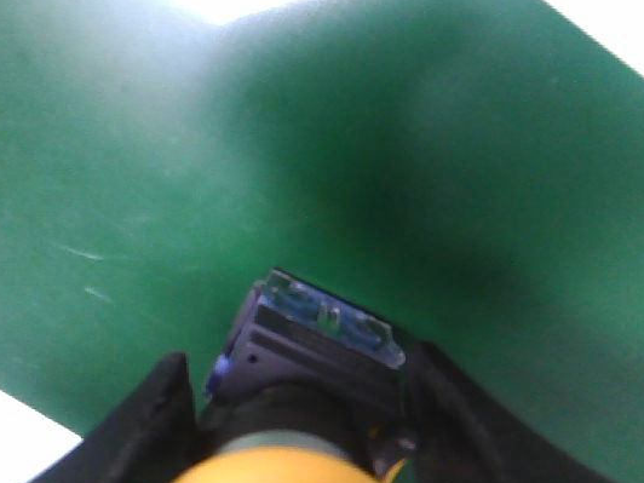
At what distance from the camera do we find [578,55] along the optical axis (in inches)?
4.92

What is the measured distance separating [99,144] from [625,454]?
0.146m

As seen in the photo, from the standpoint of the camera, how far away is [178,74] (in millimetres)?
125

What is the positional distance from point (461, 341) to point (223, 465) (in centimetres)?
8.1

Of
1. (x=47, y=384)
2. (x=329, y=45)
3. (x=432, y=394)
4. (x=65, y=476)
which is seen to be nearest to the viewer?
(x=65, y=476)

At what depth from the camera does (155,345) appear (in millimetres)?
142

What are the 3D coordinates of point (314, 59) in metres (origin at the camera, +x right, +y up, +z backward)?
(-0.002, 0.038, -0.124)

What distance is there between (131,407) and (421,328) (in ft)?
0.243

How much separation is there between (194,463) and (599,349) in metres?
0.097

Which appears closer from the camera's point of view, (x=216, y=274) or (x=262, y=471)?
(x=262, y=471)

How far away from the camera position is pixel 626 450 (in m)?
0.153

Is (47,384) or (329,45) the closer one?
(329,45)

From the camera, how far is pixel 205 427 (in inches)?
4.27

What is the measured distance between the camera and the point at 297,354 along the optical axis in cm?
10.6

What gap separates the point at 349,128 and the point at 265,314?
0.045 meters

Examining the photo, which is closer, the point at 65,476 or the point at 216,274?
the point at 65,476

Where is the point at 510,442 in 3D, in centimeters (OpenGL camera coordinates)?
(2.5, -2.6, -8.0)

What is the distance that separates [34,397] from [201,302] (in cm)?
5.0

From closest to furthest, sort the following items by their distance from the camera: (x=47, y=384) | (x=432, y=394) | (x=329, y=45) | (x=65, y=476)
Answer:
1. (x=65, y=476)
2. (x=432, y=394)
3. (x=329, y=45)
4. (x=47, y=384)

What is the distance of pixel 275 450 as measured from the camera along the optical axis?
7.8 centimetres

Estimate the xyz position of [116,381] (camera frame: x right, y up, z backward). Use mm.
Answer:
(-50, -34, -145)

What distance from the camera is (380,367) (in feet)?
0.372

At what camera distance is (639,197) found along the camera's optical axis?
5.27 inches
